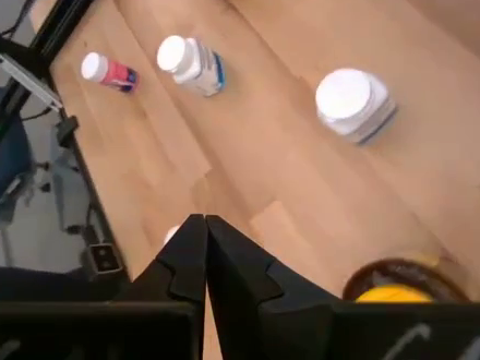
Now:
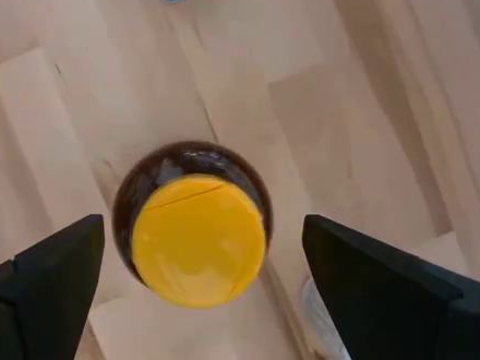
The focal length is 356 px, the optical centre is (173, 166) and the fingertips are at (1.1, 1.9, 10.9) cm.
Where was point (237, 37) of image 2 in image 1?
[431, 155]
